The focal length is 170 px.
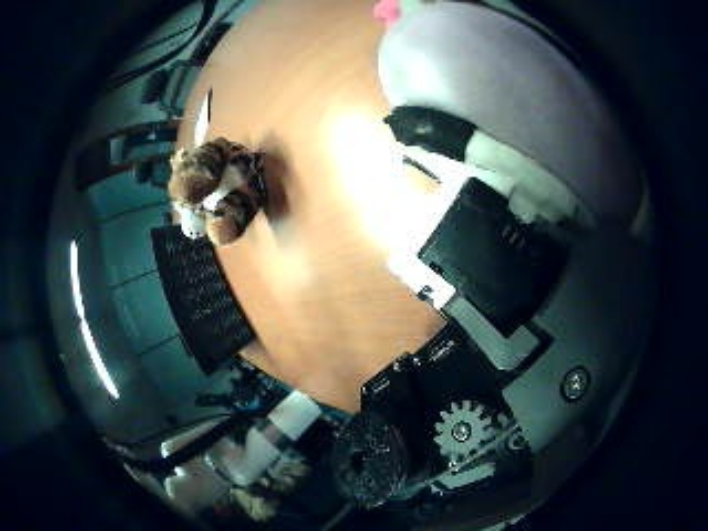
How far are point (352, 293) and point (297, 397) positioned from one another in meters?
0.407

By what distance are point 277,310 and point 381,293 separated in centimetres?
16.2

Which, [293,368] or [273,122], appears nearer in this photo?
[273,122]

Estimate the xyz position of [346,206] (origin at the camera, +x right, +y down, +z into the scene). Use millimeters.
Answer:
(-3, -38, 114)

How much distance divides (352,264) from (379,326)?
0.056 metres

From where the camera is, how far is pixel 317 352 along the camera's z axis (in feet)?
0.638

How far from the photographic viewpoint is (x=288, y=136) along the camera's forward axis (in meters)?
0.119

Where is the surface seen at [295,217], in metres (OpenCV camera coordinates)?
(-0.049, -0.038, 0.142)

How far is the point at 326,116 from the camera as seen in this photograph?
0.320 ft

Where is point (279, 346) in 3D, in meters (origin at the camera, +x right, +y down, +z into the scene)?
(-0.123, 0.150, 0.256)

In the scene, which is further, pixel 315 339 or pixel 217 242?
pixel 315 339

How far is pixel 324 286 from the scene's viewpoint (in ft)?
0.488

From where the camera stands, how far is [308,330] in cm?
18.7

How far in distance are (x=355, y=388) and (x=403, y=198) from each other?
22.1 centimetres

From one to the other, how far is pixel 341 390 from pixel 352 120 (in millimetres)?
301

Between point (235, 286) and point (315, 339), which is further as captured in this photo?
point (235, 286)

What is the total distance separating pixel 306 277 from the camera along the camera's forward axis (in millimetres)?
158

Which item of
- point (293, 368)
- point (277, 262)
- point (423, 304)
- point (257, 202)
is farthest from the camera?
point (293, 368)

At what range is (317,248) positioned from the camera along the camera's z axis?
139 millimetres

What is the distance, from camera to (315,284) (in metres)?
0.154

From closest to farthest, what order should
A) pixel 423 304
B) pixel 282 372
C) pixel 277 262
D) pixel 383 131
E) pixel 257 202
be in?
pixel 383 131
pixel 423 304
pixel 257 202
pixel 277 262
pixel 282 372

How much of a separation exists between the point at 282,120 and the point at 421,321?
209 millimetres

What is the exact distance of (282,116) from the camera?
11.6 centimetres
